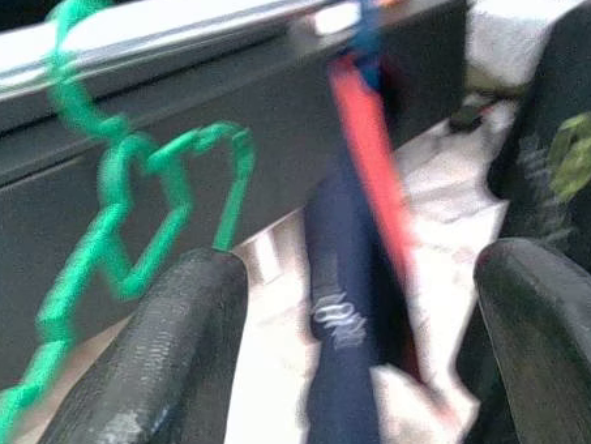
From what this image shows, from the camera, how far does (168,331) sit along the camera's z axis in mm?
69

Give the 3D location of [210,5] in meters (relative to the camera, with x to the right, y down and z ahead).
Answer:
(-0.033, -0.086, 0.216)

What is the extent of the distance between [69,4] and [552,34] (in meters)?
0.476

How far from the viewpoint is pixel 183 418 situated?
63mm

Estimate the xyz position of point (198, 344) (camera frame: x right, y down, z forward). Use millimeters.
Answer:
(-13, 16, 70)

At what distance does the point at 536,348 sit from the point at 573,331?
0.010 metres

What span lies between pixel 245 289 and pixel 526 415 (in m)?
0.053

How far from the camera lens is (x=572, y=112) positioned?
44.2 centimetres

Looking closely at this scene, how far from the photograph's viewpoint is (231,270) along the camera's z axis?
92 mm

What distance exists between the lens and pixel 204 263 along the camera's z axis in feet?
0.296

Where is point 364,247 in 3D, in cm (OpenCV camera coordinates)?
(3.4, 1.3, 25.9)

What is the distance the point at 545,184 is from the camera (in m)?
0.476

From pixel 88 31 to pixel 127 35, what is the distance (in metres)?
0.015

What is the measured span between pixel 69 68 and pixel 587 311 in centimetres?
19.6

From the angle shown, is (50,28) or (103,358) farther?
(50,28)

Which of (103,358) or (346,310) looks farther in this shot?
(346,310)

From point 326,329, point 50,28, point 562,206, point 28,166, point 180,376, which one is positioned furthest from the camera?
point 28,166

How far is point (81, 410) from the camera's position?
60mm

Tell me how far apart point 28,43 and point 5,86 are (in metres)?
0.019

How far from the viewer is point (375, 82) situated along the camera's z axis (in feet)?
0.907

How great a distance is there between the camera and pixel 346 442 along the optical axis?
8.55 inches

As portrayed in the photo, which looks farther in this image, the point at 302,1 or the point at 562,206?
the point at 562,206

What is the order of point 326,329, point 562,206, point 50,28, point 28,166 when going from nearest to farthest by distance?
point 50,28
point 326,329
point 562,206
point 28,166
